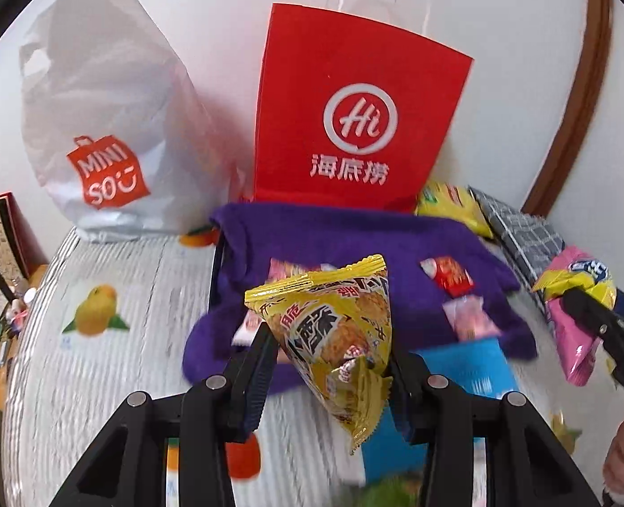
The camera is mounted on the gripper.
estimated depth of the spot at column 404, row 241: 37 cm
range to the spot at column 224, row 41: 28 cm
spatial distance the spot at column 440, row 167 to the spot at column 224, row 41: 43 cm
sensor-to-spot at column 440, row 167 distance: 47 cm
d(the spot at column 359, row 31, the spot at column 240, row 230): 25 cm
